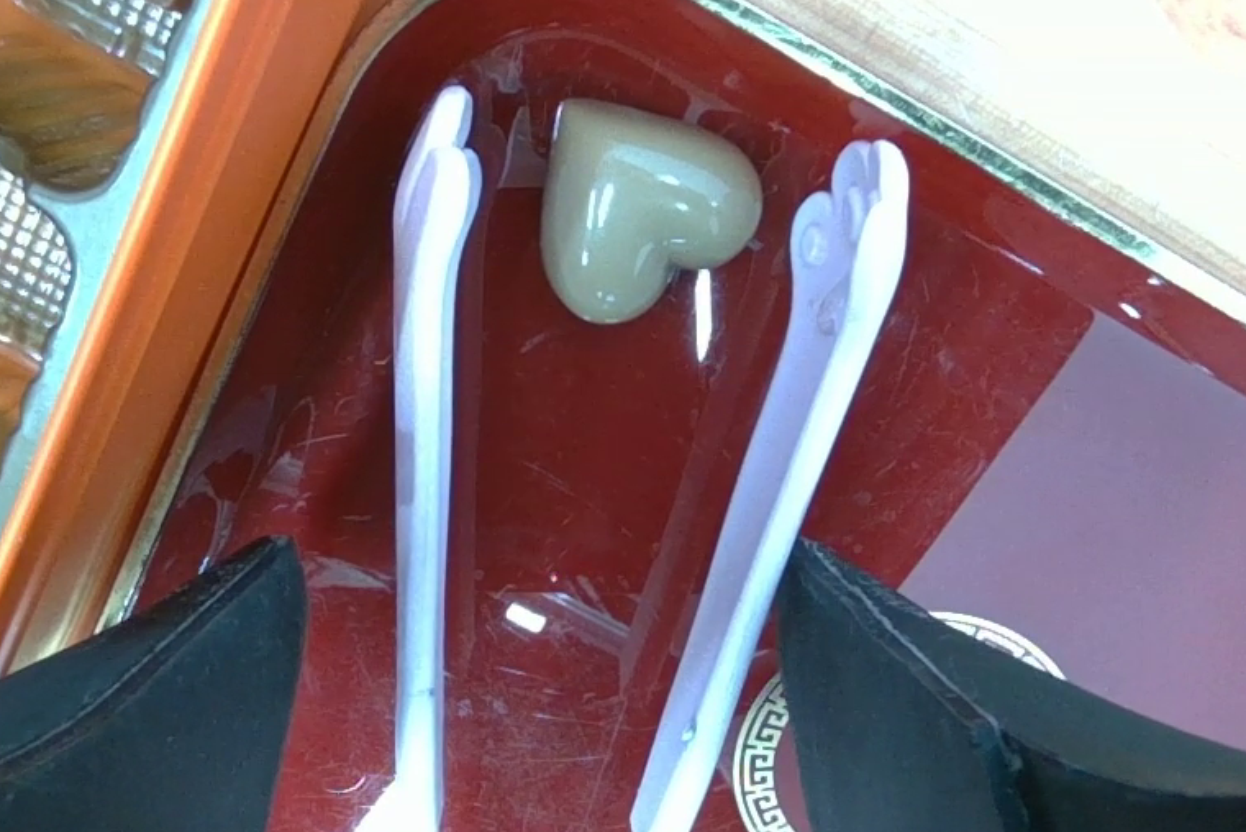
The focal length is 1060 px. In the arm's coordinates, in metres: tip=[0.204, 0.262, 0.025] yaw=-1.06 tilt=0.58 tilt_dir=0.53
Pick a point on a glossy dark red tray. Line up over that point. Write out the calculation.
Glossy dark red tray: at (1117, 480)
Spot straight below the gripper: (536, 544)
Offset right in the image ≈ 0.085 m
Offset up in the image ≈ 0.010 m
Image right, in the arm's axes = (cos(yaw), sin(yaw)) = (cos(-1.06), sin(-1.06)) = (0.489, -0.872)
Image up, in the arm's axes = (-sin(yaw), cos(yaw)) = (0.872, 0.489)
Move = offset right · image right + offset up · image up = 0.085 · (0.489, -0.872) + 0.010 · (0.872, 0.489) = (0.050, -0.069) m
Target = tip + move = (0.204, 0.262) + (0.050, -0.069) = (0.254, 0.193) m
Distance to move = √(0.050² + (-0.069)²) = 0.085 m
Lined up before moving (within 0.02 m)? 0.085 ≥ 0.02, so no
